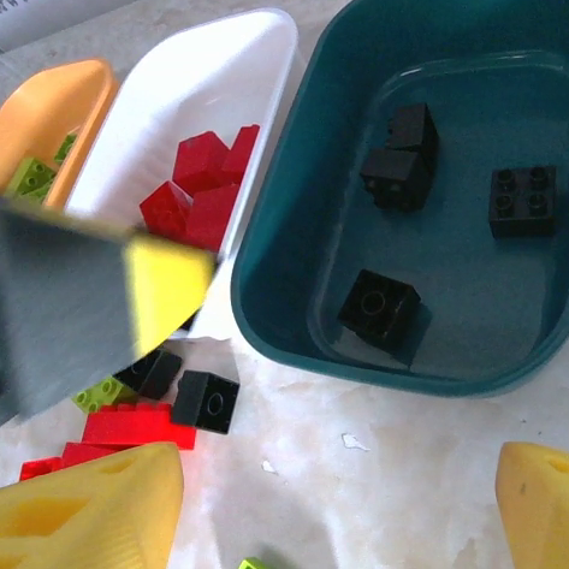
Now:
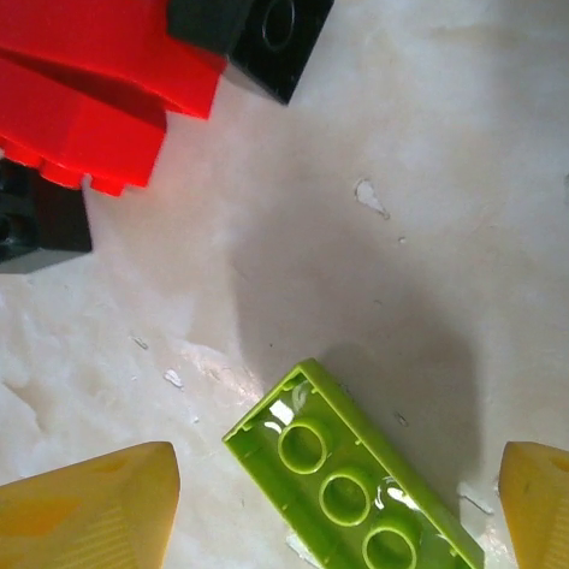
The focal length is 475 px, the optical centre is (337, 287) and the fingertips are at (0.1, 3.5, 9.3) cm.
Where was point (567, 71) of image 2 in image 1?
[331, 392]
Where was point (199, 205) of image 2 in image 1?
[193, 493]
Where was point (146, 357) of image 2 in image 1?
out of view
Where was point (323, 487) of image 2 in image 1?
out of view
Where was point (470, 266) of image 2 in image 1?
[315, 487]
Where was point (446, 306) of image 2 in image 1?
[310, 509]
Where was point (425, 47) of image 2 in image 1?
[277, 396]
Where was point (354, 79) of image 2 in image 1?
[252, 416]
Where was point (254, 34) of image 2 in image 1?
[204, 413]
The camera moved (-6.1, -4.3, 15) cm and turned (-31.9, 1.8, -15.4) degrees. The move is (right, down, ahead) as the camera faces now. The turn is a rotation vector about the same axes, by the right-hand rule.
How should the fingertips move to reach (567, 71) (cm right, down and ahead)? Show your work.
In image 1: (331, 392)
Lens distortion: small
With the camera's turn undone = (331, 392) rotated by (31.9, -1.8, 15.4) degrees = (324, 115)
Shift in x = 324 - 567 = -243 px
Pixels from centre = 324 - 337 = -13 px
Depth = (focal length * move right - pixels from centre * move ahead) / shift = (475 * (-6.1) - (-13) * 15) / (-243) = (-2897.5 - (-195)) / (-243) = -2702.5 / (-243) = 11.1 cm
Right of the camera = (x - centre x) * depth / focal length = (567 - 337) * 11.1 / 475 = 5.4 cm
Down from the camera = (y - centre y) * depth / focal length = (71 - 287) * 11.1 / 475 = -5.0 cm
From the fingertips = (right, down, depth) - fingertips = (5.4, -5.0, 11.1) - (0.1, 3.5, 9.3) = (5.3, -8.5, 1.8) cm
If I closed now, would that point be between the fingertips? no
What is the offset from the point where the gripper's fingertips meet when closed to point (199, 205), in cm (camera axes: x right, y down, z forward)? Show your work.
In image 1: (193, 493)
Lens distortion: small, but the shift is too small to rely on once the turn is undone
Estimated depth ≈ 14.1 cm
Right of the camera = (x - centre x) * depth / focal length = (199 - 337) * 14.1 / 475 = -4.1 cm
Down from the camera = (y - centre y) * depth / focal length = (205 - 287) * 14.1 / 475 = -2.4 cm
From the fingertips = (right, down, depth) - fingertips = (-4.1, -2.4, 14.1) - (0.1, 3.5, 9.3) = (-4.2, -5.9, 4.8) cm
If I closed now, would that point be between the fingertips? no
